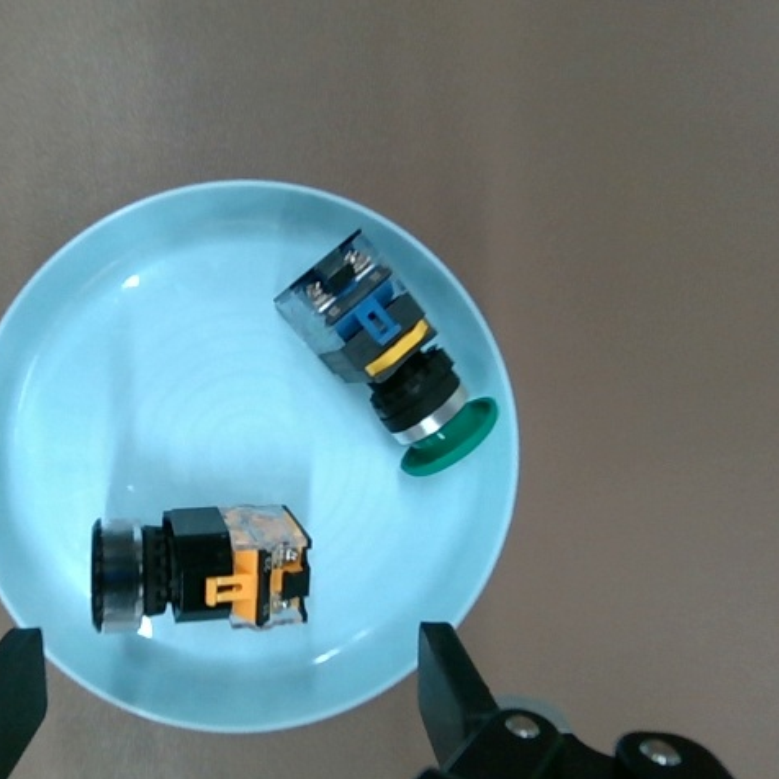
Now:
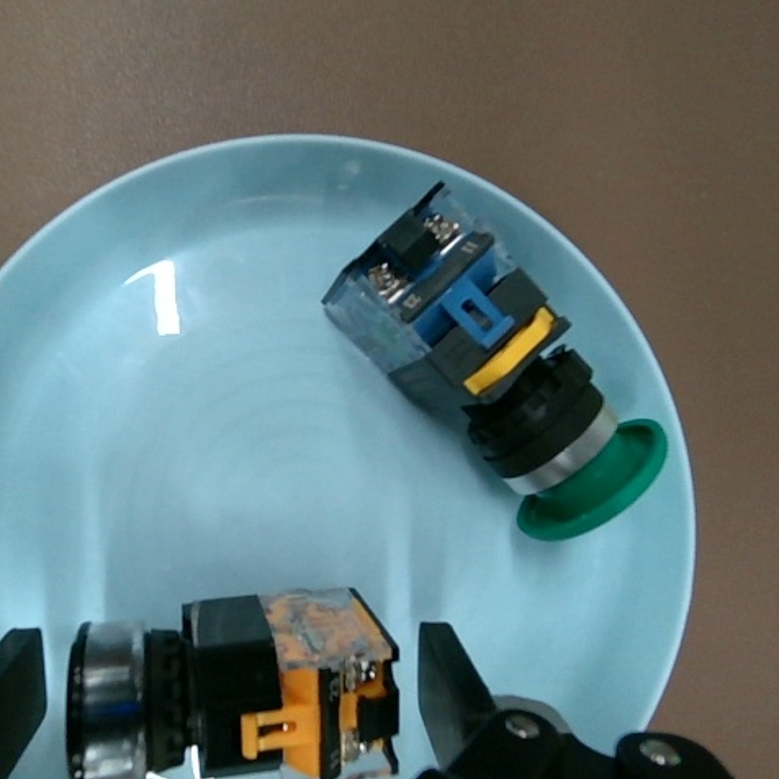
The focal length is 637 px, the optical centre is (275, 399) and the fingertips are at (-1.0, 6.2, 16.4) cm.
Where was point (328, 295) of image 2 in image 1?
[278, 297]
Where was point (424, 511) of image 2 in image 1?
[338, 453]
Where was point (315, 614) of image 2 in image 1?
[257, 520]
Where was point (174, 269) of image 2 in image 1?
[166, 268]
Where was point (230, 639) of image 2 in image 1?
[199, 531]
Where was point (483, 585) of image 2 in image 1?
[376, 507]
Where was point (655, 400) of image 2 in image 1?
[496, 383]
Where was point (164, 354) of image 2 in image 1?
[156, 331]
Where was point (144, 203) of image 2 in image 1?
[149, 221]
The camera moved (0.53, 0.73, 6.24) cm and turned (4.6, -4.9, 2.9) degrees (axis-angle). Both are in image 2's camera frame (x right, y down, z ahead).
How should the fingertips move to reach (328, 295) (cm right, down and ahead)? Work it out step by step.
Match in image 1: (278, 297)
Lens distortion: small
With the camera's turn undone = (278, 297) rotated by (-4.6, 4.9, -2.9) degrees = (328, 347)
Disparity in y = 347 − 295 = 52 px
Pixels from centre = 347 − 399 = -52 px
Depth = (focal length × move down − pixels from centre × move ahead) ÷ disparity = (637 × 0.73 − (-52) × 6.24) ÷ 52 = (465.01 − (-324.48)) ÷ 52 = 789.49 ÷ 52 = 15.2 cm
Right of the camera = (x − centre x) × depth ÷ focal length = (328 − 275) × 15.2 ÷ 637 = 1.3 cm
Down from the camera = (y − centre y) × depth ÷ focal length = (295 − 399) × 15.2 ÷ 637 = -2.5 cm
Offset = (right, down, depth) − fingertips = (1.3, -2.5, 15.2) − (-1.0, 6.2, 16.4) = (2.3, -8.7, -1.2) cm
Is that point where the fingertips would close? no
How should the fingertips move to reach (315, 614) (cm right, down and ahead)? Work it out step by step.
Match in image 1: (257, 520)
Lens distortion: small
With the camera's turn undone = (257, 520) rotated by (-4.6, 4.9, -2.9) degrees = (319, 574)
Disparity in y = 574 − 614 = -40 px
Pixels from centre = 574 − 399 = 175 px
Depth = (focal length × move down − pixels from centre × move ahead) ÷ disparity = (637 × 0.73 − 175 × 6.24) ÷ (-40) = (465.01 − 1092) ÷ (-40) = -626.99 ÷ (-40) = 15.7 cm
Right of the camera = (x − centre x) × depth ÷ focal length = (315 − 275) × 15.7 ÷ 637 = 1.0 cm
Down from the camera = (y − centre y) × depth ÷ focal length = (614 − 399) × 15.7 ÷ 637 = 5.3 cm
Offset = (right, down, depth) − fingertips = (1.0, 5.3, 15.7) − (-1.0, 6.2, 16.4) = (2.0, -0.9, -0.7) cm
Is that point where the fingertips would close? maybe
